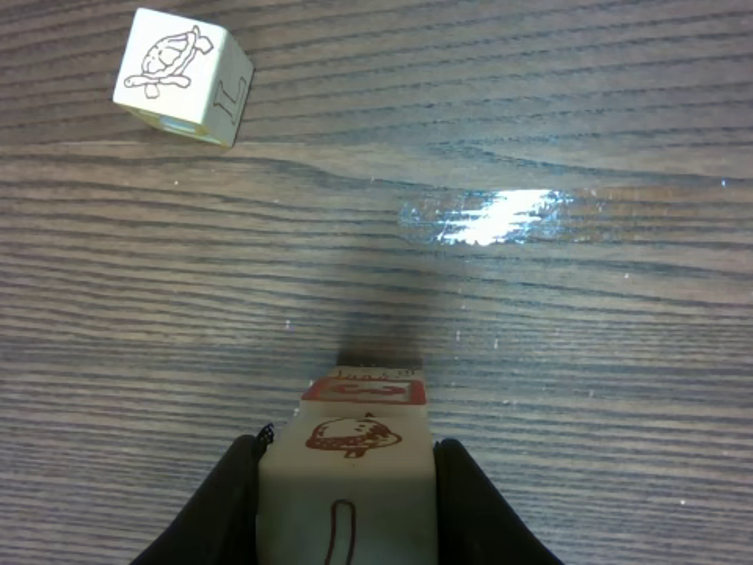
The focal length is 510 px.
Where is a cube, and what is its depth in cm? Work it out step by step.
Position in the image: (184, 80)
Edge pixels: (122, 59), (246, 93)
Size in the image = √((246 − 122)² + (93 − 59)²) = 129 px
Actual size ≈ 3.9 cm
Distance from the camera = focal length × actual size ÷ size in the image = 510 × 3.9 ÷ 129 = 15.4 cm
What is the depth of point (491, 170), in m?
0.17
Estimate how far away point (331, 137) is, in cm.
18.0
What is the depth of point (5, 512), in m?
0.19
